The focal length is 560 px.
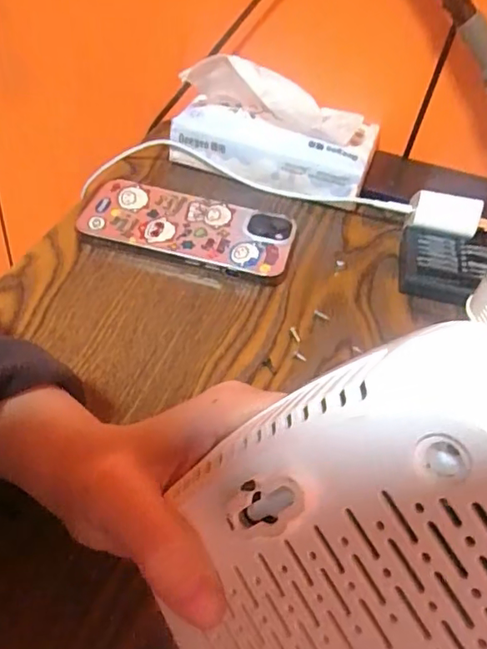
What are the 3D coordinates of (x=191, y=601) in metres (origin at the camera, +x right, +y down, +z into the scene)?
(-0.014, 0.073, 0.141)

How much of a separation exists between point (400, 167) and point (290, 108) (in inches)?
5.04

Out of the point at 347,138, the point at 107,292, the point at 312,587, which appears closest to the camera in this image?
the point at 312,587

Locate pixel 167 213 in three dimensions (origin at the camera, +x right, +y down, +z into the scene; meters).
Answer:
(-0.056, -0.077, 0.407)

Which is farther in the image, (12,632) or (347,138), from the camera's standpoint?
(347,138)

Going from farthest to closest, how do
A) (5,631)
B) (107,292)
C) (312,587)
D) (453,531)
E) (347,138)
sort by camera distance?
(347,138) → (107,292) → (5,631) → (312,587) → (453,531)

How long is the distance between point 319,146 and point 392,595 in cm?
36.7

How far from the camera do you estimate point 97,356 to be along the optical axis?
0.32 meters

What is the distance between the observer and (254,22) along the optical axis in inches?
18.31

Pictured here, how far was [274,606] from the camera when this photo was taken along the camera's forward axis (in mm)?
136

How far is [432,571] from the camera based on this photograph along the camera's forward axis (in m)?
0.11

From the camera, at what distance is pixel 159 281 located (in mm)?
370

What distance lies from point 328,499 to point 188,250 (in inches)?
10.98

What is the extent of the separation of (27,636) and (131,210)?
0.28 meters

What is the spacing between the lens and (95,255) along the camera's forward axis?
15.01 inches

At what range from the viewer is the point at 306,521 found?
0.13 meters

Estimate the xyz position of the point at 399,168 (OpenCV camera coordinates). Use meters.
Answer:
(0.128, -0.128, 0.496)

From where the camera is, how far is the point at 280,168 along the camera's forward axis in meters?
0.44

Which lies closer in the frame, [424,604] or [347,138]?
[424,604]

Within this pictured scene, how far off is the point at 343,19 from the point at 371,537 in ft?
1.52

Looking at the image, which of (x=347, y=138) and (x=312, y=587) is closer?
(x=312, y=587)

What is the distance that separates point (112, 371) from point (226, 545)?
0.19m

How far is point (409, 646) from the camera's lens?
115mm
